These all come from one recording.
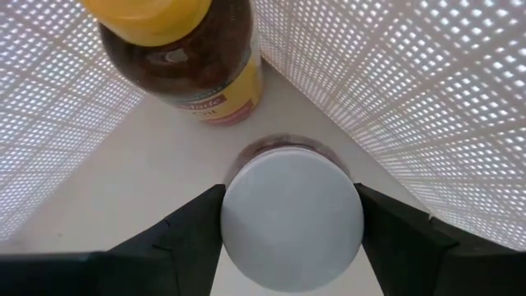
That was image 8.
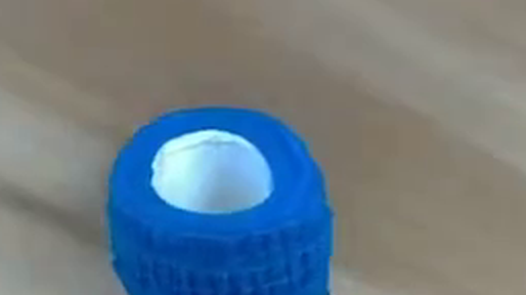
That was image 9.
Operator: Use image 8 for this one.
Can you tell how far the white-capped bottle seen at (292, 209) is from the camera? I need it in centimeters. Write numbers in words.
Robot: Nine centimetres.
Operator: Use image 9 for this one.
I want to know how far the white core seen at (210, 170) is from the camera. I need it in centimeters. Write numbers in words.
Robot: Nine centimetres.
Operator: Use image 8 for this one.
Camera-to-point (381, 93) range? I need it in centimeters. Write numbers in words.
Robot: Thirteen centimetres.
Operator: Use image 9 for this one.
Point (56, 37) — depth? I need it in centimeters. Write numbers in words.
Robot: Eleven centimetres.
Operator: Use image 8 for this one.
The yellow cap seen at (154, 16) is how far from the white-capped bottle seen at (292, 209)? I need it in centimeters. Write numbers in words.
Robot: Eight centimetres.
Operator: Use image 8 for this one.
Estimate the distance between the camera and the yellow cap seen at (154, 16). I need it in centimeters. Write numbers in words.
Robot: Nine centimetres.
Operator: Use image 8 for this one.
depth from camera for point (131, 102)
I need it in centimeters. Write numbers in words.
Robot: Twenty-two centimetres.
